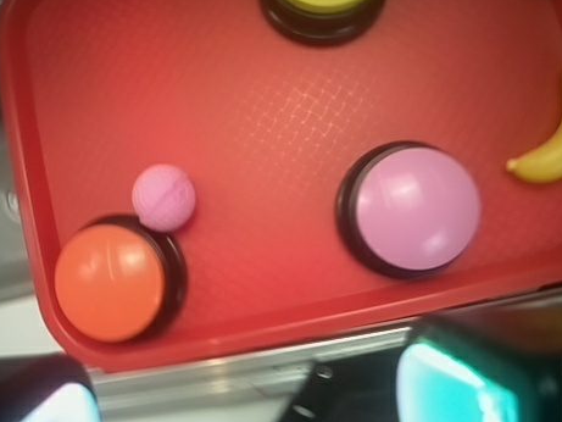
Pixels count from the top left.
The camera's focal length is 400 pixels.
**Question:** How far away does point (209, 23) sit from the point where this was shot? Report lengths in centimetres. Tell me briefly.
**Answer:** Roughly 28.2 centimetres.

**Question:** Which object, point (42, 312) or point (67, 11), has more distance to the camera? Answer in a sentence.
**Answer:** That would be point (67, 11).

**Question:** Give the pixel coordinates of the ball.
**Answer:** (165, 198)

